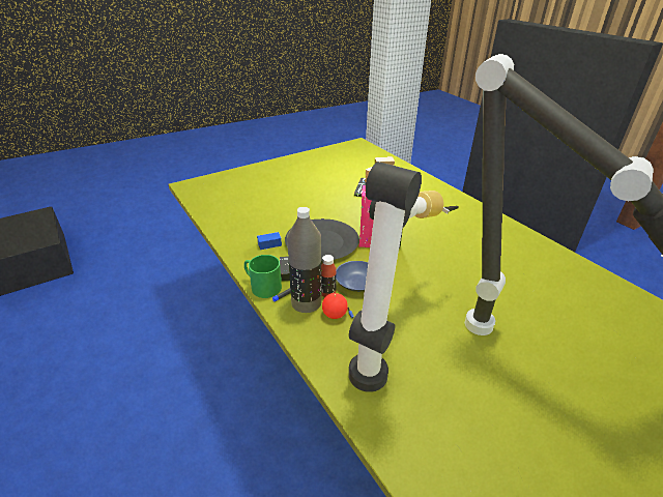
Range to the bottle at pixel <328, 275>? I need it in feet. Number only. 4.0
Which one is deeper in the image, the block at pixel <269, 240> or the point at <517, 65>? point at <517, 65>
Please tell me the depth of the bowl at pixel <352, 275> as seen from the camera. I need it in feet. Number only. 4.4
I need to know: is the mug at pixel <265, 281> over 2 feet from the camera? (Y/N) Y
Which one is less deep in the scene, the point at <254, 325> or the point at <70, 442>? point at <70, 442>
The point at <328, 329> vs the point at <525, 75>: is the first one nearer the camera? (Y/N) Y
